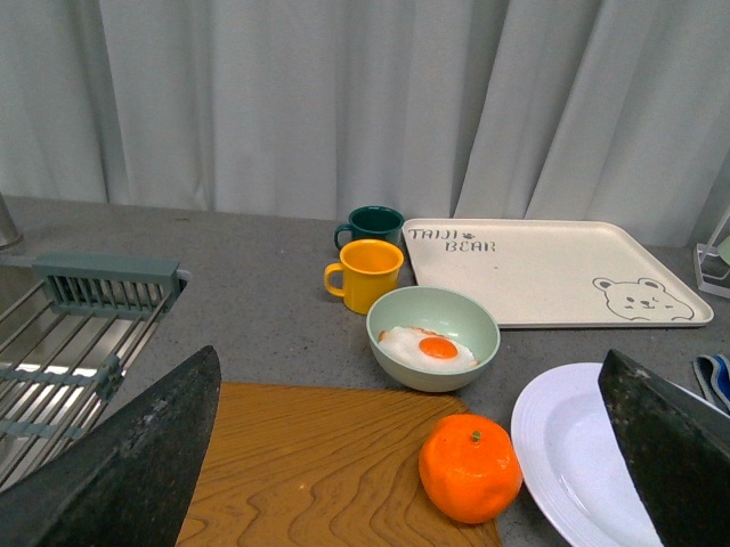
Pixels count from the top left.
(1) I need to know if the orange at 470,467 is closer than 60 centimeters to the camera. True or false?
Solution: true
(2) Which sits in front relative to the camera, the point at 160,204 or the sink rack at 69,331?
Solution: Comparing how far the point at 160,204 and the sink rack at 69,331 are from the camera, the nearer is the sink rack at 69,331.
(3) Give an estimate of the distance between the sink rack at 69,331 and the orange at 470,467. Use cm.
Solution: Straight-line distance, the sink rack at 69,331 to the orange at 470,467: 55.8 centimeters.
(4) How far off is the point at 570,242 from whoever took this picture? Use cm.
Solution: The range from the camera to the point at 570,242 is 73.3 centimeters.
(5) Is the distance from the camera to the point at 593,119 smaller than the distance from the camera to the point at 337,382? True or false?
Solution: false
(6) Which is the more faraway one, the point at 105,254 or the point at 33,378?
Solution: Of the point at 105,254 and the point at 33,378, the more remote from the camera is the point at 105,254.
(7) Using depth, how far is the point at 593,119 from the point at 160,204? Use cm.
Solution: The real-world distance between the point at 593,119 and the point at 160,204 is approximately 69.9 centimeters.
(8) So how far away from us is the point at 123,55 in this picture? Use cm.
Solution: The point at 123,55 is at a depth of 62.8 centimeters.
